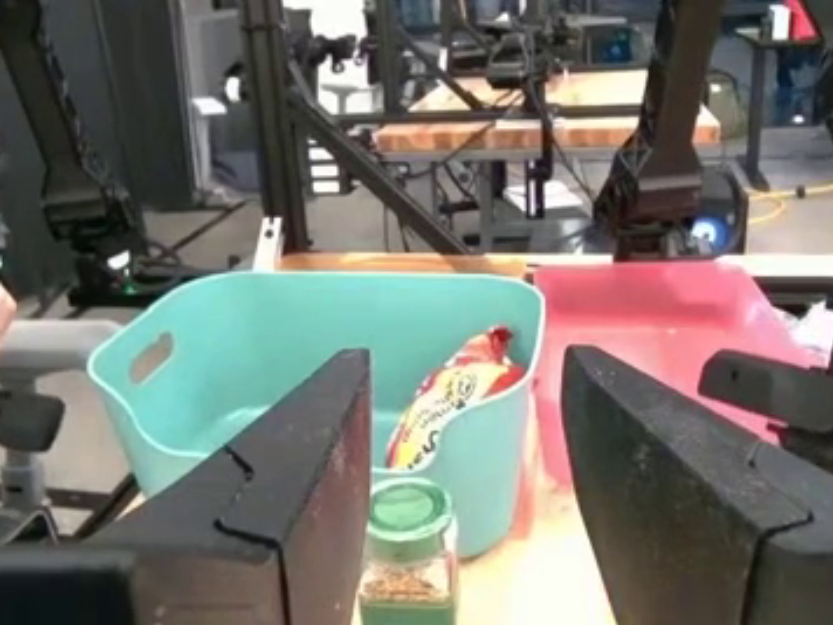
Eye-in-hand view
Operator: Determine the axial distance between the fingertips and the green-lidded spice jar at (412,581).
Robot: 159 mm.
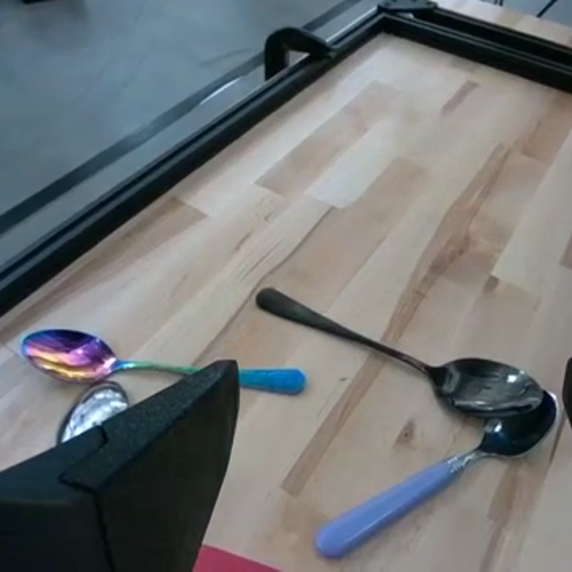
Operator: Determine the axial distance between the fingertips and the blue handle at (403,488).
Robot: 138 mm.
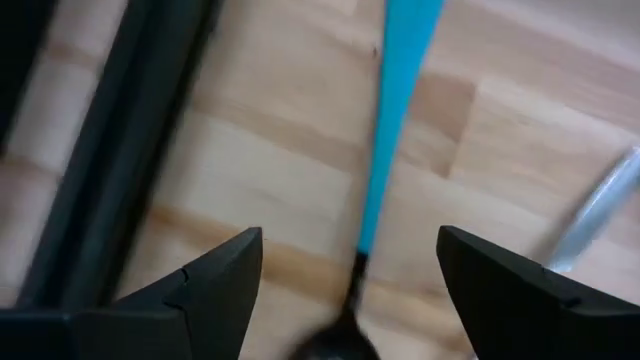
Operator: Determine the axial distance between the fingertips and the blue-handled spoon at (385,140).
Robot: 25 mm.
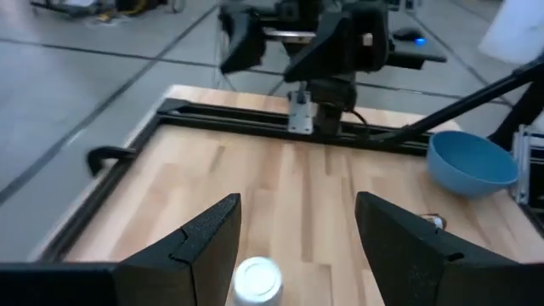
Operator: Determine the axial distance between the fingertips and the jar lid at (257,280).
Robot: 104 mm.
